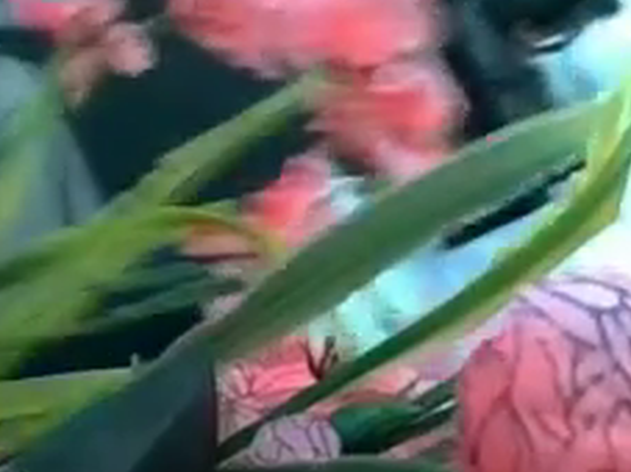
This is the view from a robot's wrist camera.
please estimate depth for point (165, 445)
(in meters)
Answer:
0.082m.
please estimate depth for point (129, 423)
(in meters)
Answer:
0.083m.
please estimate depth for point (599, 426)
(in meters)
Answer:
0.075m.
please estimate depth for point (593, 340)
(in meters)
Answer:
0.078m.
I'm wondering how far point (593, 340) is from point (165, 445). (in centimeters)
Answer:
3.9cm.
